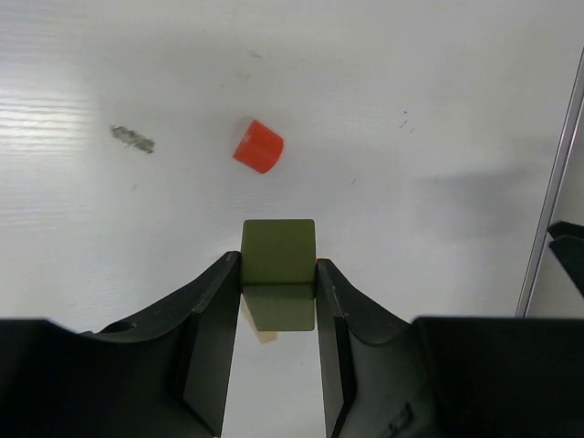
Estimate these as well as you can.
The breadth of the green block at 278,248 is about 2.9 centimeters.
Of the small grey scrap at 126,136 and the green block at 278,248, the more distant from the viewpoint is the small grey scrap.
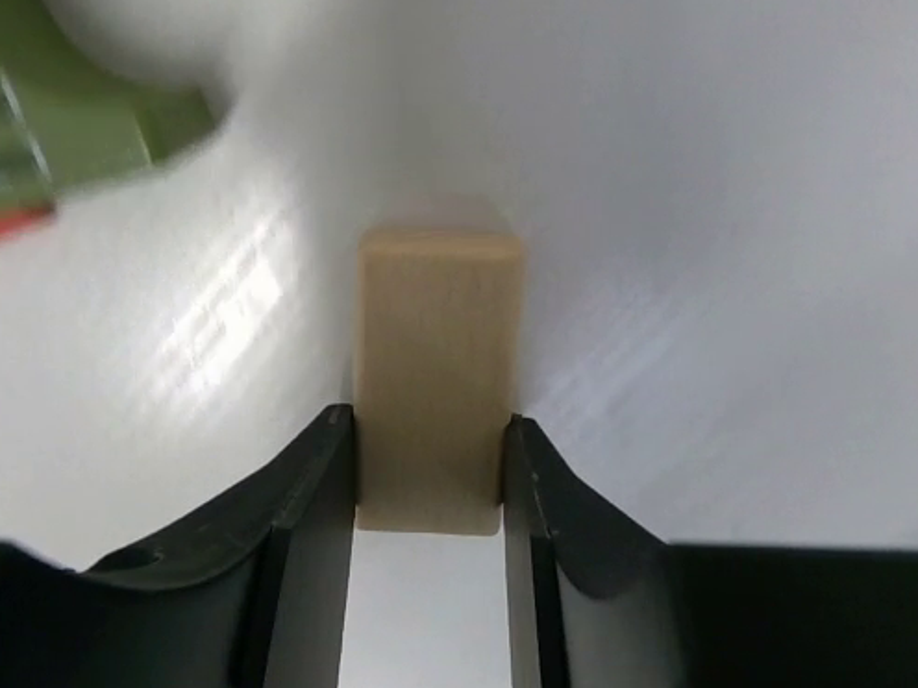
The breadth of the pale tan wooden block at 437,293 is about 2.9 centimeters.
Of the pale tan wooden block at 437,293 and the dark green arched block at 36,122, the more distant from the viewpoint is the pale tan wooden block.
